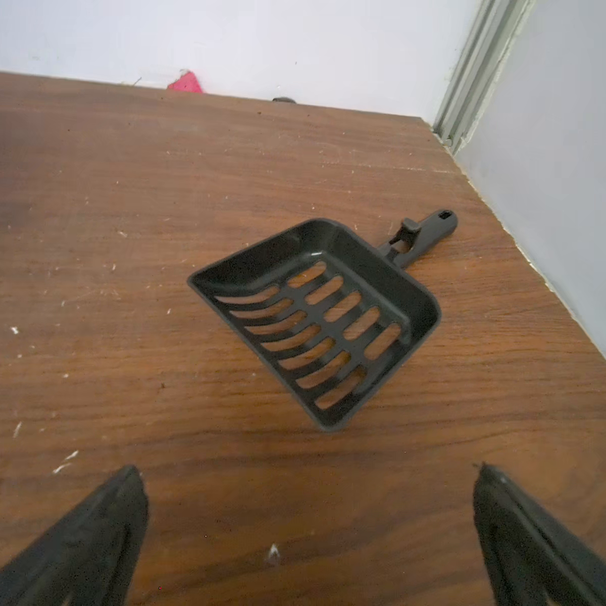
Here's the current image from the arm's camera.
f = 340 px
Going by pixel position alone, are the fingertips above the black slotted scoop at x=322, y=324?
No.
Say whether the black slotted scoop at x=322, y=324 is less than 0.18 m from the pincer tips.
Yes.
